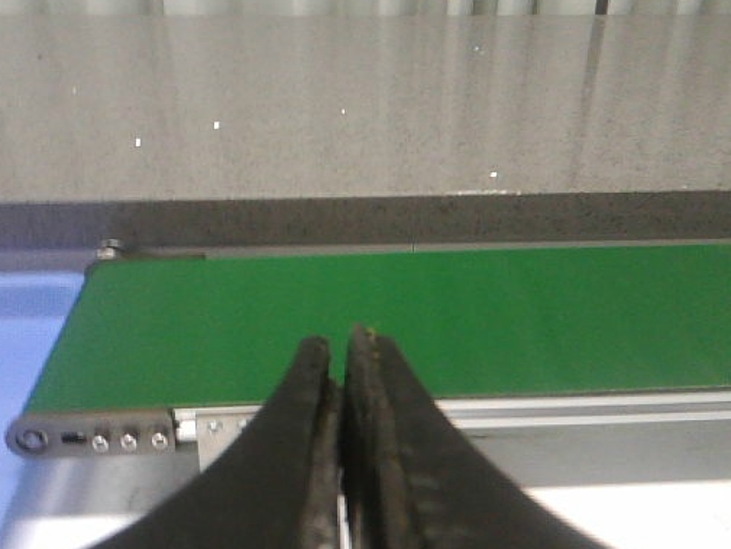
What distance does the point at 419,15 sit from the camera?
3.629 feet

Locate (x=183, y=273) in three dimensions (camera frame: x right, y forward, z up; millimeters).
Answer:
(-122, 474, 1)

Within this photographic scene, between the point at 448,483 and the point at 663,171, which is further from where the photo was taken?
the point at 663,171

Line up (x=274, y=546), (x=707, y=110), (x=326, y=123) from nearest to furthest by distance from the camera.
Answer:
(x=274, y=546), (x=326, y=123), (x=707, y=110)

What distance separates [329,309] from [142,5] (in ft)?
2.743

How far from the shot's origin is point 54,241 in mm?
524

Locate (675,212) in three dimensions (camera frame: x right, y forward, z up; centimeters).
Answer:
(23.8, 55.4, 4.8)

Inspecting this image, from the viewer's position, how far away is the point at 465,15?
3.634 feet

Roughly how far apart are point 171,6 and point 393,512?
3.695ft

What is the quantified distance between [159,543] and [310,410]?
0.033 m

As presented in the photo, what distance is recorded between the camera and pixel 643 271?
1.589 feet

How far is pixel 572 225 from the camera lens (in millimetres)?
552

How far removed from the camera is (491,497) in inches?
2.90

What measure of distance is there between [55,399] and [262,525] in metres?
0.341

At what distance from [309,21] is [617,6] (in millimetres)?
495

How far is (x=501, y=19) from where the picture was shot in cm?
109.1

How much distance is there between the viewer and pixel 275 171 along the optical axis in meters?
0.557

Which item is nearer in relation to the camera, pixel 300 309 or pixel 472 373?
pixel 472 373

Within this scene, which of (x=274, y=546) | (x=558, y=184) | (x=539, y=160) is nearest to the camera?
(x=274, y=546)

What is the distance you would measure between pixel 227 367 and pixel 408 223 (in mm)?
202

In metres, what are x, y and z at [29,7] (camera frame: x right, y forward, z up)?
(-0.508, 1.047, 0.403)

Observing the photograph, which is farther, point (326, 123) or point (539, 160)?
point (326, 123)

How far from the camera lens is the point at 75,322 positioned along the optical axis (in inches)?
16.79
